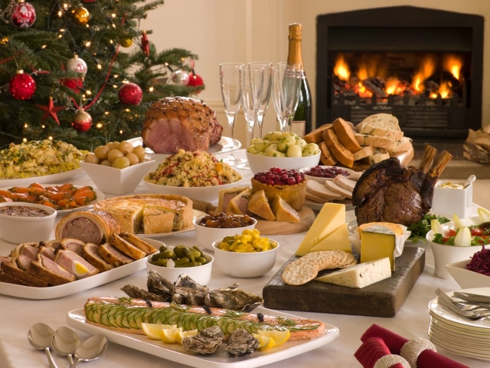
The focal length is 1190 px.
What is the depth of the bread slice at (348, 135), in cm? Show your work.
Edge pixels: (337, 118), (354, 152)
Actual span: about 9.9 cm
Span in pixels = sqrt((354 - 337)^2 + (152 - 118)^2) = 38 px
Distance from the camera = focal length * actual span / span in pixels = 1190 * 9.9 / 38 = 310.0 cm
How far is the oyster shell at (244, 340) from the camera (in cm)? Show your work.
Edge pixels: (226, 343), (259, 343)
Actual span: about 5.0 cm
Span in pixels = 259 - 226 = 33 px
Distance from the camera = focal length * actual span / span in pixels = 1190 * 5.0 / 33 = 180.3 cm
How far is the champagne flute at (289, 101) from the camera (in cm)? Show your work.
Edge pixels: (286, 63), (286, 131)
Actual span: about 16.8 cm
Span in pixels = 131 - 63 = 68 px
Distance from the camera = focal length * actual span / span in pixels = 1190 * 16.8 / 68 = 294.0 cm
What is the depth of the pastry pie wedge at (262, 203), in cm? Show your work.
Edge pixels: (259, 190), (272, 220)
Actual span: about 6.8 cm
Span in pixels = sqrt((272 - 259)^2 + (220 - 190)^2) = 33 px
Distance from the camera = focal length * actual span / span in pixels = 1190 * 6.8 / 33 = 245.2 cm
